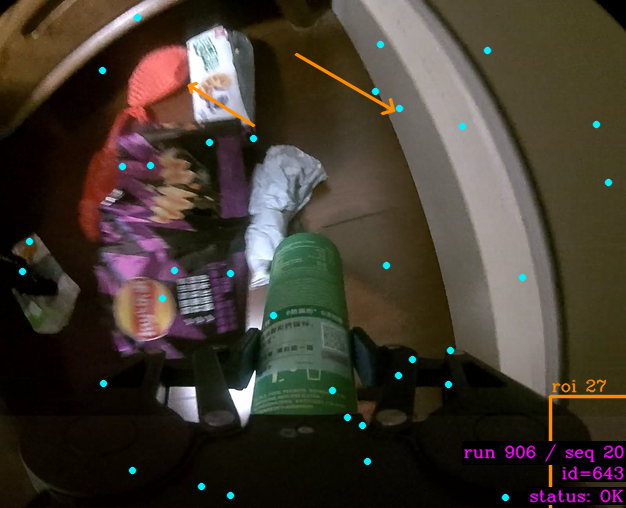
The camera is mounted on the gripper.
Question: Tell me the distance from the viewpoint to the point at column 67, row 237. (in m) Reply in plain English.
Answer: The depth is 0.303 m.

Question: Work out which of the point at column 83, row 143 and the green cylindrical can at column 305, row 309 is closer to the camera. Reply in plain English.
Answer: Pretty sure it's the green cylindrical can at column 305, row 309.

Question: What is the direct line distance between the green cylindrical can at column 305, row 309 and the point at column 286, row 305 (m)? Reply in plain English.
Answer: Close to 0.009 m.

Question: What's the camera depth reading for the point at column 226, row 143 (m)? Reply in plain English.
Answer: Approximately 0.234 m.

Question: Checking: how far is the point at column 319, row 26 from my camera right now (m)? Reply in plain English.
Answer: The point at column 319, row 26 sits about 0.270 m away.

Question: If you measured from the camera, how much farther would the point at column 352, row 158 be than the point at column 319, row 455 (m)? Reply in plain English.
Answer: Roughly 0.215 m farther from the camera.

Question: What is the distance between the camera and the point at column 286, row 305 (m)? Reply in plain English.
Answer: That's 0.126 m.

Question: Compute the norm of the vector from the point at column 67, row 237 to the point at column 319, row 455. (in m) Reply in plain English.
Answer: My estimate is 0.421 m.

